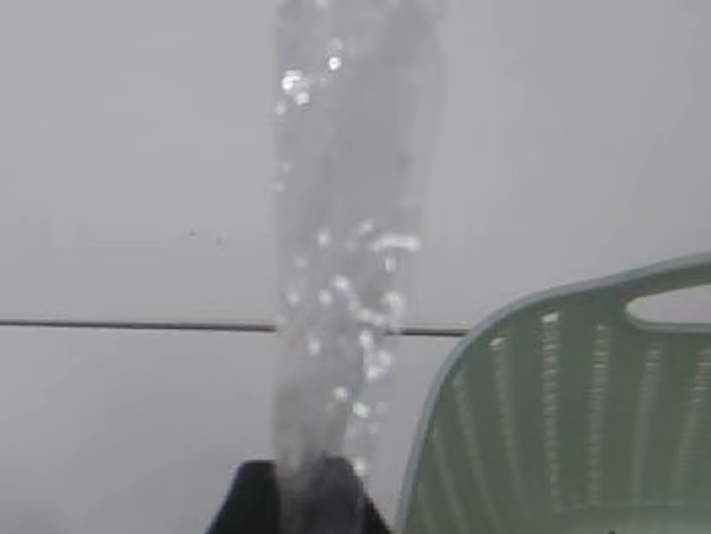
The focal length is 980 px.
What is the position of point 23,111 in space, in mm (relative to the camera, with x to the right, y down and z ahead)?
(-129, -60, 378)

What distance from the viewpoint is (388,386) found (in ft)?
0.944

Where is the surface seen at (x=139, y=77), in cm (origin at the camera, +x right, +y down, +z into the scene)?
(-8.3, -7.3, 37.8)

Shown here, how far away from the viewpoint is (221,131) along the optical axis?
35.5 centimetres

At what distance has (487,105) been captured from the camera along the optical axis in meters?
0.339

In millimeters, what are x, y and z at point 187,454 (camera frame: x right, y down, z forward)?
(-49, 55, 285)

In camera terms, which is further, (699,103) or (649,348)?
(699,103)

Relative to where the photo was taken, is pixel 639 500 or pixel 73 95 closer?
pixel 639 500

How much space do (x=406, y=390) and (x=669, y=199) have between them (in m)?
0.101

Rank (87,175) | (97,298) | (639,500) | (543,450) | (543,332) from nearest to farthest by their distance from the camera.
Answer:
(543,332)
(543,450)
(639,500)
(97,298)
(87,175)

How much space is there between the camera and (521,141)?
0.329 meters

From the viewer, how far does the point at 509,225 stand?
31.2cm

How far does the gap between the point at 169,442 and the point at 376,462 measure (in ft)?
0.203

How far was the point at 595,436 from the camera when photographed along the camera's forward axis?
0.737 feet

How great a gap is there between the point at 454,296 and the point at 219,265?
0.258 feet

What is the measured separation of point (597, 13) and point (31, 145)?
212 millimetres

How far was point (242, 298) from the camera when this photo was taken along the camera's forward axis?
314mm

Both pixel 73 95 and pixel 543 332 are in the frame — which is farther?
pixel 73 95

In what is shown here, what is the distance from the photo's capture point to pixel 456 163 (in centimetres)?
32.8

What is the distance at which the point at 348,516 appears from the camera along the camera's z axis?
101 mm

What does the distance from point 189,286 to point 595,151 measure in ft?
0.452

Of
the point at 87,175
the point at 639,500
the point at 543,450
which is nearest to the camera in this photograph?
the point at 543,450

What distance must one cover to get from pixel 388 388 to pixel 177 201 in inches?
4.20
